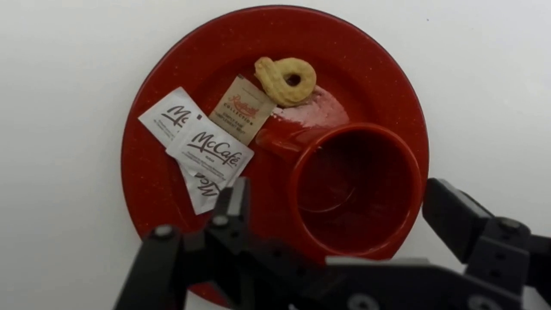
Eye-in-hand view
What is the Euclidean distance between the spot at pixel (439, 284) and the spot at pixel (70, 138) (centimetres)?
27.8

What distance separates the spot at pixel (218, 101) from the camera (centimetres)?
26.8

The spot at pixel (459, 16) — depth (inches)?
11.7

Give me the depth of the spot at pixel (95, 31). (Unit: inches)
10.0

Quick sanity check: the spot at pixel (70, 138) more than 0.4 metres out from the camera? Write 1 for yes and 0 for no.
0

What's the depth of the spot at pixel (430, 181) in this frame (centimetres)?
15.6

